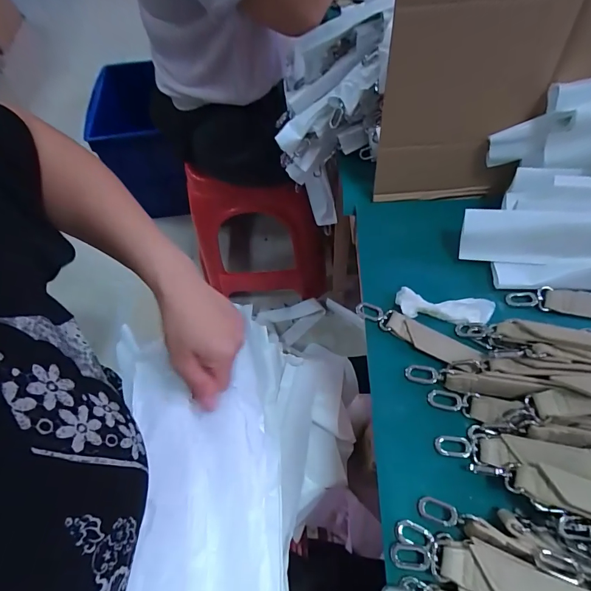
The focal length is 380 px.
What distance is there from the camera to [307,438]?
473mm

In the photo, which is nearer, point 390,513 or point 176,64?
point 390,513

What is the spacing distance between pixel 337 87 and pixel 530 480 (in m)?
0.471

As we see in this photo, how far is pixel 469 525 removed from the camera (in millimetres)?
293

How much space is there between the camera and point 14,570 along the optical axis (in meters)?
0.301

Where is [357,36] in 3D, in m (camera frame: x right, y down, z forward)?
(0.079, -0.333, 0.490)

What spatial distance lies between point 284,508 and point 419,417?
16.1 cm

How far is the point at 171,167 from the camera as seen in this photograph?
3.196ft

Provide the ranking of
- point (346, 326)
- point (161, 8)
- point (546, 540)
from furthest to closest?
point (346, 326) → point (161, 8) → point (546, 540)

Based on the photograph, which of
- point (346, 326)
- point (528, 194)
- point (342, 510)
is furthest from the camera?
point (346, 326)

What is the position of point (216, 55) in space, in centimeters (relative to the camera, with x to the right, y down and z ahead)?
(-13.1, -39.7, 62.9)

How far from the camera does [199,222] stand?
106.4 cm

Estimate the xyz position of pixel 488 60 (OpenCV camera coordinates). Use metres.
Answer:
(0.177, -0.215, 0.349)

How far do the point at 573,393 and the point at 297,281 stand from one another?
3.091ft

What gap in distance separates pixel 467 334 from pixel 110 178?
0.383m

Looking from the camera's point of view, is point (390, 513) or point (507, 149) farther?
point (507, 149)

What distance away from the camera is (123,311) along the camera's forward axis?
1.802 feet

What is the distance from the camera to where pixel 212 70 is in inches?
25.98

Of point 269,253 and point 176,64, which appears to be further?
point 269,253

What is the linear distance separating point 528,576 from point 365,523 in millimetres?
451

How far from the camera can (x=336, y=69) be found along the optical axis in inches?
20.39

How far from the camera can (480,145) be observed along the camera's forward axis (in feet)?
1.422

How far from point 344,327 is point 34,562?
991 millimetres
